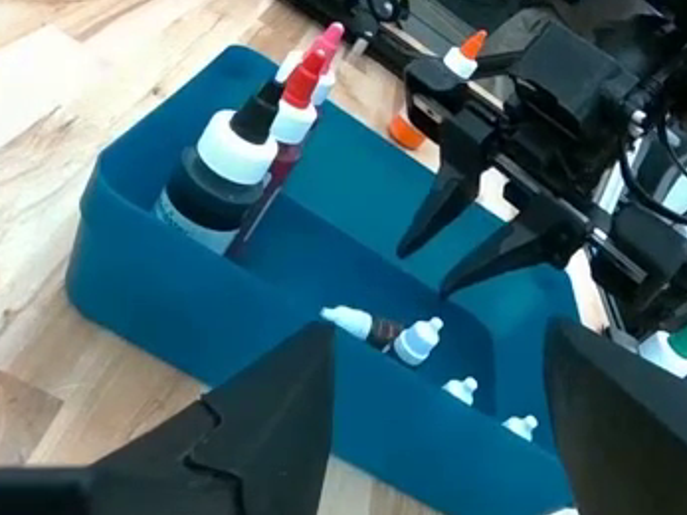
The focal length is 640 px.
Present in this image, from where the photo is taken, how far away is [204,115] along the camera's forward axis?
345 mm

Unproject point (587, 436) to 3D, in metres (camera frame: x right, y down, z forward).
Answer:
(0.033, 0.024, 0.085)

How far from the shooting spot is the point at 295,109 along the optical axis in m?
0.277

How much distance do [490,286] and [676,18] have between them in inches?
7.80

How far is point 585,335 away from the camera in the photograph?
3.74 inches

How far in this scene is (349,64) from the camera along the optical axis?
26.14 inches

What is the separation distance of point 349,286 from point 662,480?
326 millimetres

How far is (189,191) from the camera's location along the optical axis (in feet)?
0.801

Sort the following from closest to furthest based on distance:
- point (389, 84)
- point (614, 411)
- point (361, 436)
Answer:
point (614, 411) < point (361, 436) < point (389, 84)

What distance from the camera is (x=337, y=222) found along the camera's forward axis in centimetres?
42.6

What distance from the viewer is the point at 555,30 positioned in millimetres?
300

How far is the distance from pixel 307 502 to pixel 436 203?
27.8 cm

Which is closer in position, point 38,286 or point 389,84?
point 38,286

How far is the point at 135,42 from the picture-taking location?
0.451 meters

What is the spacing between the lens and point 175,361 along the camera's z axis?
27.4 cm

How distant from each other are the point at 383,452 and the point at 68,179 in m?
0.200

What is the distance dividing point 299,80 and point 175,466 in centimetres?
23.1

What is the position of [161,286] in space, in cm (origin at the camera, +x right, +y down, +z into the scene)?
(-6.9, 1.1, 25.0)

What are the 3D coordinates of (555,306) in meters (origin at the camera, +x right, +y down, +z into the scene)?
(0.133, 0.030, 0.395)

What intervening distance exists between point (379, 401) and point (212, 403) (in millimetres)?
193

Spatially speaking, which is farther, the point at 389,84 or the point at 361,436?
the point at 389,84

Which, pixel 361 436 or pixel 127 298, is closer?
pixel 127 298

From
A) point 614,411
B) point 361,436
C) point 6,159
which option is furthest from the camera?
point 6,159
